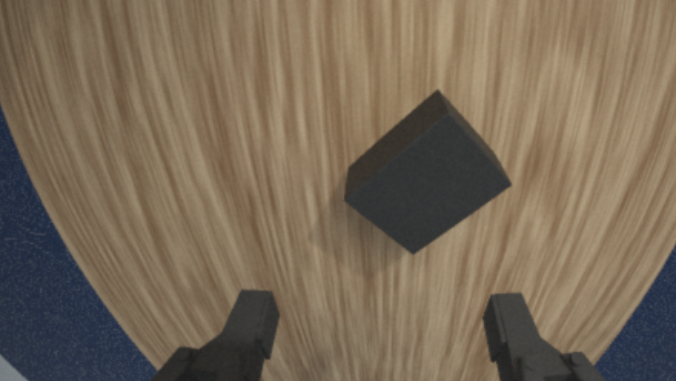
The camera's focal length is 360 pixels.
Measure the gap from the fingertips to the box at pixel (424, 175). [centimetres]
approx. 7.0 centimetres
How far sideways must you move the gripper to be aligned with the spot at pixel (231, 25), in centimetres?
left 7.4 centimetres
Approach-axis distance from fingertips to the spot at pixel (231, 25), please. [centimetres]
approx. 10.1 centimetres
